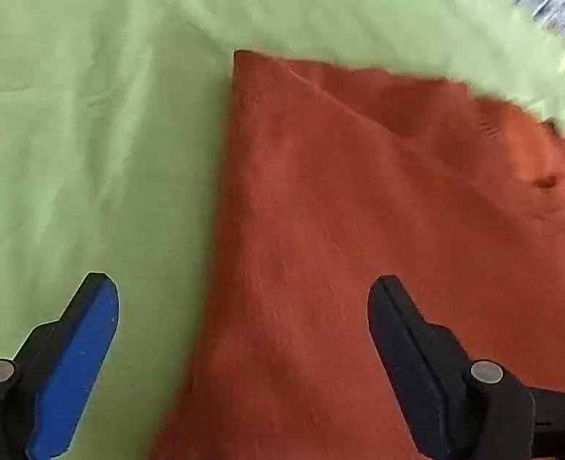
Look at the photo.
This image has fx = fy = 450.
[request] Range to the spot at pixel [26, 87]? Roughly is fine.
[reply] 19cm
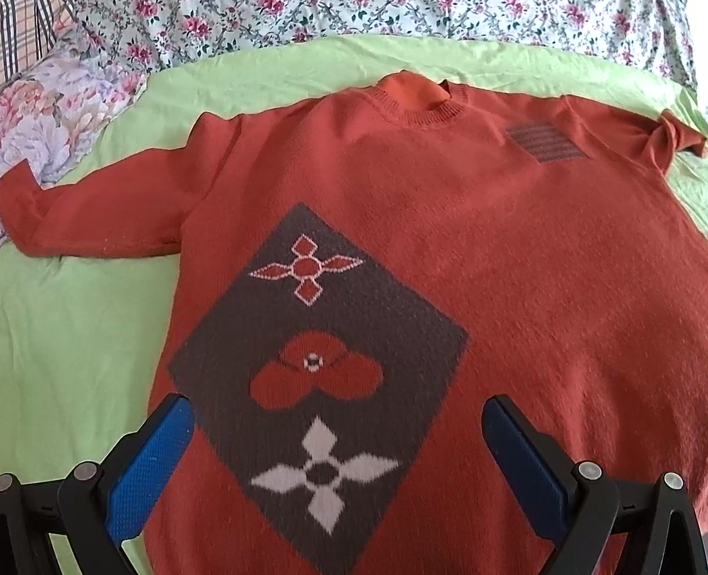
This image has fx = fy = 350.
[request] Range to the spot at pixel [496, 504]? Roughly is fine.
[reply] 14cm
